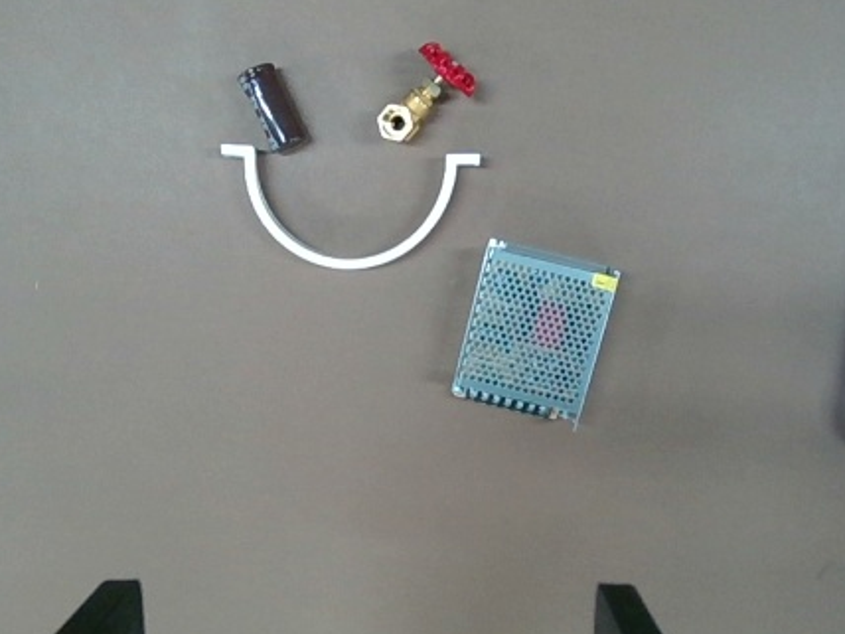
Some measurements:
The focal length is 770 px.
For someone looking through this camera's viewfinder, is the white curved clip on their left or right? left
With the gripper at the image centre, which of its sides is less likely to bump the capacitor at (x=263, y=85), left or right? right
